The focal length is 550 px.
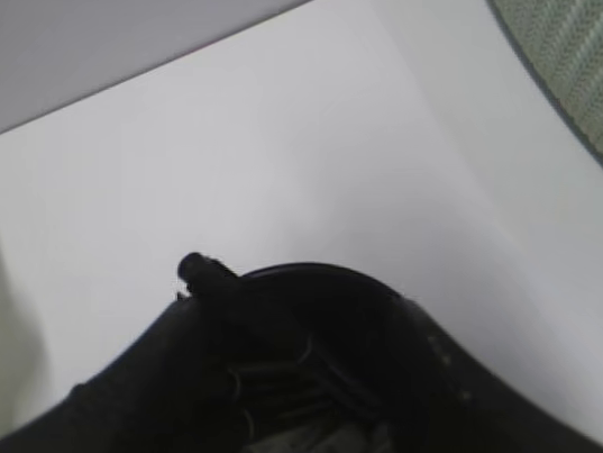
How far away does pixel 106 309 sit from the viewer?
25.0cm

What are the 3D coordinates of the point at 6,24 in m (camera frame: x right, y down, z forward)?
(-0.120, -0.082, 0.216)

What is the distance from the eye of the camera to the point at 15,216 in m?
0.265

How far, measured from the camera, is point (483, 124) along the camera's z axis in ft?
0.848

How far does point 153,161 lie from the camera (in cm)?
26.6

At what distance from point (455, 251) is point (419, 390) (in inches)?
6.16

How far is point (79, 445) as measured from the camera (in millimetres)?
68

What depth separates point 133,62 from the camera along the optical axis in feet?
0.889

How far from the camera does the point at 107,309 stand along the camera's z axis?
25.0cm

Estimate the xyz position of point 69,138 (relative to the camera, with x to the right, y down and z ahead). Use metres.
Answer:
(-0.117, -0.044, 0.273)

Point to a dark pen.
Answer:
[210,278]

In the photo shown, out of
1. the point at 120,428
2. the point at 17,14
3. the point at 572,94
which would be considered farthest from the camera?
the point at 572,94

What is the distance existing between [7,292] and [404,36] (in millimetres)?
227

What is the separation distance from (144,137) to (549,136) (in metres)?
0.191

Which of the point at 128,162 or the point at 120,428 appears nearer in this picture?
the point at 120,428

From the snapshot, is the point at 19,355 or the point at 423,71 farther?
the point at 423,71

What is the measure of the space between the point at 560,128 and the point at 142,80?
0.203 metres

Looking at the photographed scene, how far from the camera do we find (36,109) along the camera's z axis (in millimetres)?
273
